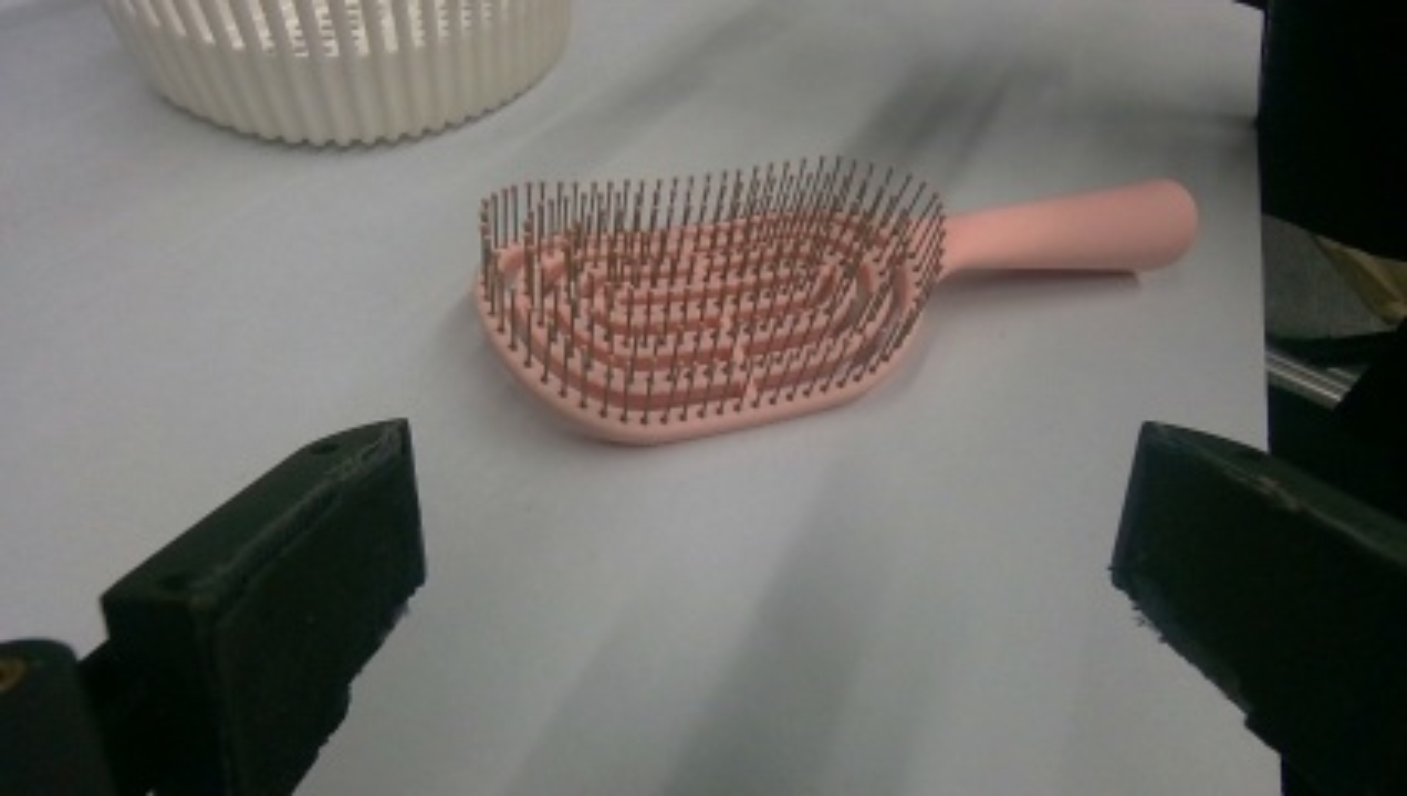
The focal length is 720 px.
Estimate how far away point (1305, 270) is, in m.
1.21
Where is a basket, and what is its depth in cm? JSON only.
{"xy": [300, 71], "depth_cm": 19.8}
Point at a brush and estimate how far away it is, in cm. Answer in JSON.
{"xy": [701, 303], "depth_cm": 19.0}
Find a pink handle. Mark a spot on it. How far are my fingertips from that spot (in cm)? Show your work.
Where the fingertips would meet: at (765, 446), depth ≈ 11.4 cm
Pink handle: at (1119, 227), depth ≈ 22.1 cm
Forward = object depth - fingertip depth = 22.1 - 11.4 = 10.7 cm
Right of the fingertips ≈ 11.9 cm
Down from the fingertips ≈ -6.1 cm
Total distance = sqrt(forward^2 + right^2 + down^2) = sqrt(10.7^2 + 11.9^2 + (-6.1)^2) = 17.1 cm
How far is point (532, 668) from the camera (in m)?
0.14
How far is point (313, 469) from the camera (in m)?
0.07
